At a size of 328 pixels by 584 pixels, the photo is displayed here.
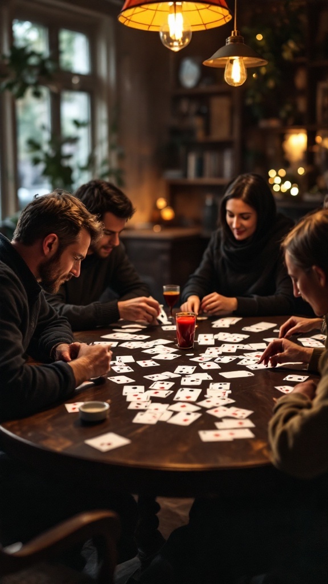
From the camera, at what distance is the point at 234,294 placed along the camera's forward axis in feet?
10.5

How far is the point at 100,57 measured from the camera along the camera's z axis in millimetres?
5836

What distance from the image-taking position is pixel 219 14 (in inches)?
85.4

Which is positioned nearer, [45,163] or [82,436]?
[82,436]

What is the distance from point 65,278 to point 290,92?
14.4 feet

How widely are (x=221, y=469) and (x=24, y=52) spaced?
3.96 meters

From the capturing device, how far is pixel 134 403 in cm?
167

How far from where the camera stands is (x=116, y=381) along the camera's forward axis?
1.86 meters

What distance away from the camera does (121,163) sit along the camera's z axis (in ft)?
19.7

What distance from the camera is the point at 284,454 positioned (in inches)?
49.9

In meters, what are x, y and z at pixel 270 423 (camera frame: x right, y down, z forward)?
(0.24, 0.29, 1.35)

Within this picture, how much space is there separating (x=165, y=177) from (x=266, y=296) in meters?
3.57

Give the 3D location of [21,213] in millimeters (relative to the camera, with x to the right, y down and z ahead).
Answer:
(-452, -251, 1928)

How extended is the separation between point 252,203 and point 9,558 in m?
2.35

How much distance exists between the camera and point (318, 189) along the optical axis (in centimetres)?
528

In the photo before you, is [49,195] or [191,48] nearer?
[49,195]

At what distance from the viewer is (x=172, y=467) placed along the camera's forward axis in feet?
4.24

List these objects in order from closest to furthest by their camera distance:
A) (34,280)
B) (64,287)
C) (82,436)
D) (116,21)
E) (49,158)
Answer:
(82,436)
(34,280)
(64,287)
(49,158)
(116,21)

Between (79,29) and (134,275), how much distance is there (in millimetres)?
3504

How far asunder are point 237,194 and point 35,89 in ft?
7.35

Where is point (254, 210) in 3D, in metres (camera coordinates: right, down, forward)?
(0.47, -0.42, 3.12)

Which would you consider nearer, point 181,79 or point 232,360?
point 232,360

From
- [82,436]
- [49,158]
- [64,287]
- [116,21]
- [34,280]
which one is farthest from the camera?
[116,21]
